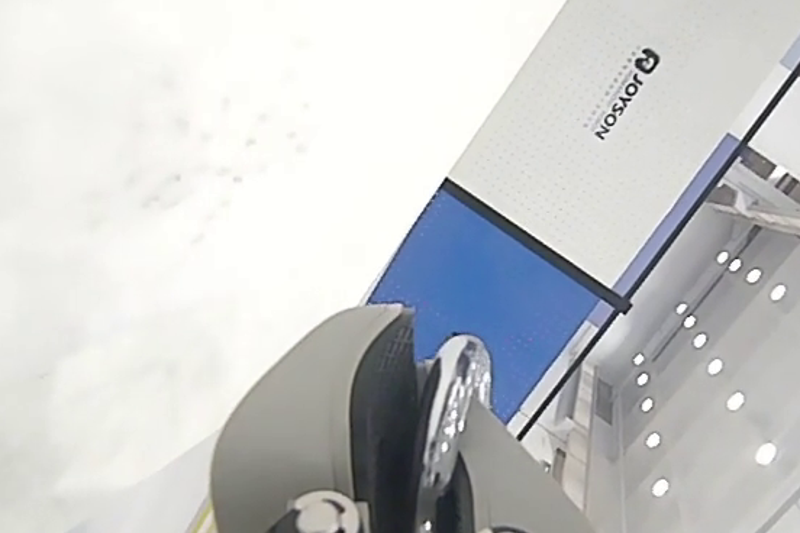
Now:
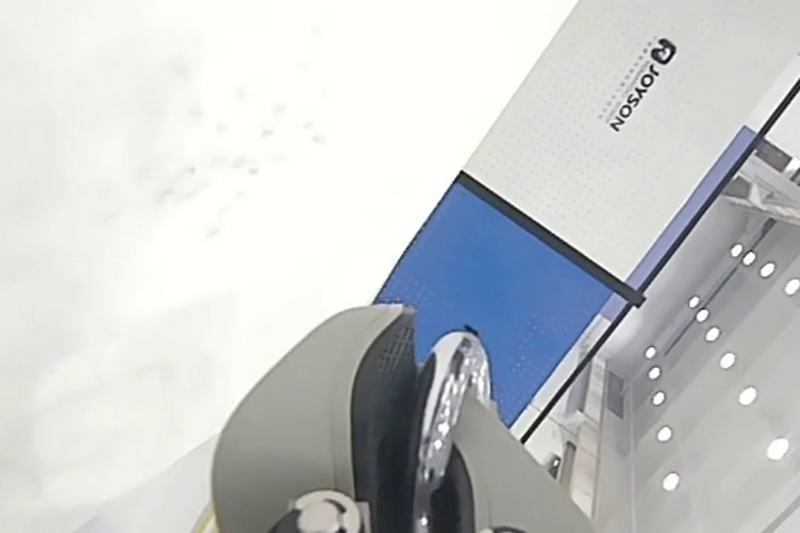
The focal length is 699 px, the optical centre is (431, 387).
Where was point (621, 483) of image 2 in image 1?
[610, 489]
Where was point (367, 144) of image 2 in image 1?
[350, 152]
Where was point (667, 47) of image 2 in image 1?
[650, 56]
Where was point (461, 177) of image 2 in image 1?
[446, 184]
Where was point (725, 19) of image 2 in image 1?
[707, 29]
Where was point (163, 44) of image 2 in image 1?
[148, 56]
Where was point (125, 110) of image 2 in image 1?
[112, 120]
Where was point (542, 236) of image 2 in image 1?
[529, 244]
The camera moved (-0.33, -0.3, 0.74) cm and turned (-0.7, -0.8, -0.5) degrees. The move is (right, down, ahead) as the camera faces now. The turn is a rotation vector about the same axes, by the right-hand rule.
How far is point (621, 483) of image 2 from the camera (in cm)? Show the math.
In image 1: (610, 489)
Lens distortion: small
Without the rotation = (610, 489) rotated by (0.7, 0.8, 0.5) degrees = (619, 482)
Parallax in x = 619 − 621 = -2 px, too small to triangulate
Estimated depth ≈ 990.4 cm
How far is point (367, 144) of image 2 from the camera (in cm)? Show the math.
In image 1: (350, 152)
Lens distortion: small
Without the rotation = (350, 152) rotated by (0.7, 0.8, 0.5) degrees = (362, 142)
Parallax in x = 362 − 367 = -5 px, too small to triangulate
Estimated depth ≈ 36.9 cm
